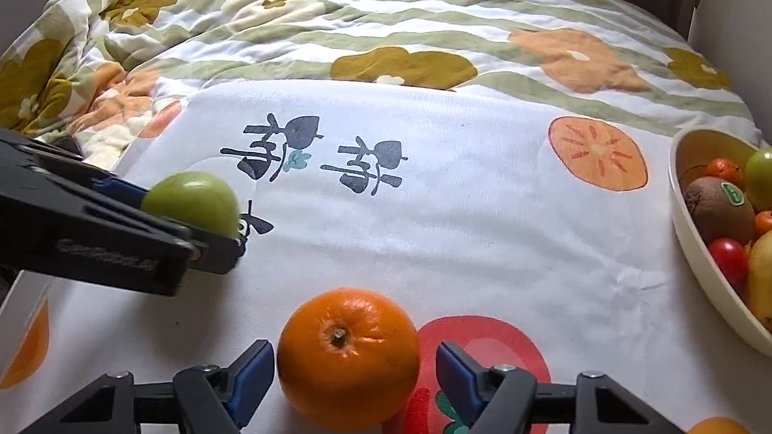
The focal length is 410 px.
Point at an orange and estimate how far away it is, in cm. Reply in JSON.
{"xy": [347, 351], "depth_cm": 12.4}
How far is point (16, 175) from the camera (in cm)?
10.8
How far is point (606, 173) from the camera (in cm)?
23.1
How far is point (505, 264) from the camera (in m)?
0.200
